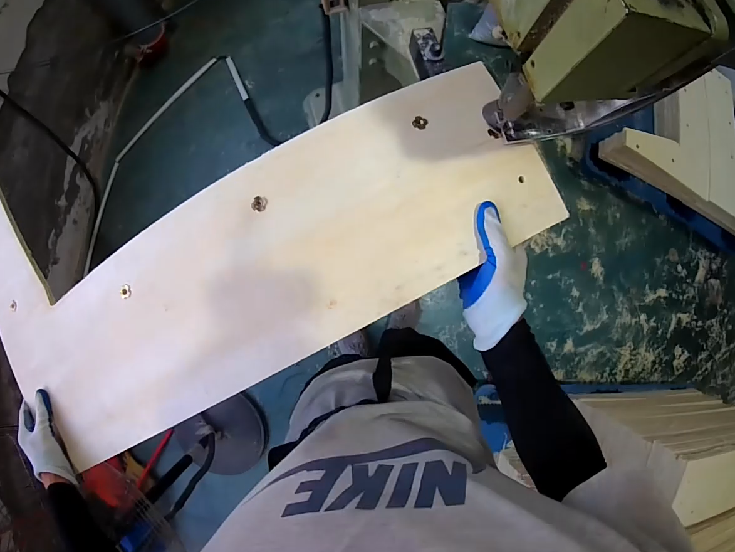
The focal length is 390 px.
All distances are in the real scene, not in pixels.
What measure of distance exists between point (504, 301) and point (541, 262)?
118.7cm

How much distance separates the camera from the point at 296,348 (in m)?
0.397

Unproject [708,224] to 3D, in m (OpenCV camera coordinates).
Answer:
(1.670, -0.293, 1.320)

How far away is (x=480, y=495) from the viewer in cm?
25.7

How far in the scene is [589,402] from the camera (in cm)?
112.2

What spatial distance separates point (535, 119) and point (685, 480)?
897 mm

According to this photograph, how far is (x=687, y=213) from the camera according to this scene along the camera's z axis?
134.0 centimetres

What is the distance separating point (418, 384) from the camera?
570 millimetres

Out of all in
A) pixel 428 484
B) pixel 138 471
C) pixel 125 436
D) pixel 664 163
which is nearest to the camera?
pixel 428 484

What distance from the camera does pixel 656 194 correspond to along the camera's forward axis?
1.335 metres

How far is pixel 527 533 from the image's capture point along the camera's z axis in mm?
202

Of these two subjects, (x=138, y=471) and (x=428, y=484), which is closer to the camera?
(x=428, y=484)

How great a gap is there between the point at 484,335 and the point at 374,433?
158 mm

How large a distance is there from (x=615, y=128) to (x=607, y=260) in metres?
0.575

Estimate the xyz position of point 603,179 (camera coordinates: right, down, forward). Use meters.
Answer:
(1.004, -0.431, 1.390)

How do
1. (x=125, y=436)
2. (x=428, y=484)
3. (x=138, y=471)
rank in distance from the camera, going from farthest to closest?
1. (x=138, y=471)
2. (x=125, y=436)
3. (x=428, y=484)

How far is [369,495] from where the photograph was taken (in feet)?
0.860

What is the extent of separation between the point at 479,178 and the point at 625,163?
1279mm

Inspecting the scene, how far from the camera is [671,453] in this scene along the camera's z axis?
0.658 metres

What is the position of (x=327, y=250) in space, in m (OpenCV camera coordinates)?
(-0.042, -0.027, 0.400)

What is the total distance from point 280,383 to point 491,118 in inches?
48.81

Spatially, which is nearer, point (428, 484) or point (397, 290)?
point (428, 484)

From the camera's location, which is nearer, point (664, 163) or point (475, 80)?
point (475, 80)
